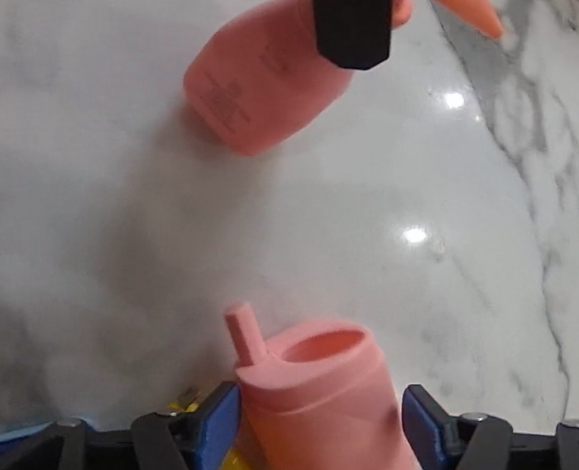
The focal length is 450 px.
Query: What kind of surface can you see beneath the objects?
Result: It is a shiny white surface with grey marble-like veins.
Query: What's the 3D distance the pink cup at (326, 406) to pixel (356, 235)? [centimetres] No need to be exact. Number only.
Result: 10
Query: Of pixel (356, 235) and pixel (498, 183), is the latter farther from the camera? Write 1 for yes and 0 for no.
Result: 1
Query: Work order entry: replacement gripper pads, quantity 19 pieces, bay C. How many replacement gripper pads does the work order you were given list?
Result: The work order lists 19 pieces.
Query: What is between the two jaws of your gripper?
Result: A pink open-topped container
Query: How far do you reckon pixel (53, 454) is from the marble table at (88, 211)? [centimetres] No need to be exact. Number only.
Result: 10
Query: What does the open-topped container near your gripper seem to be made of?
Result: It seems to be made of plastic.
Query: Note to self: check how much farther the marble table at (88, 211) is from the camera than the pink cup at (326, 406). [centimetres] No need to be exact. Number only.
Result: 3
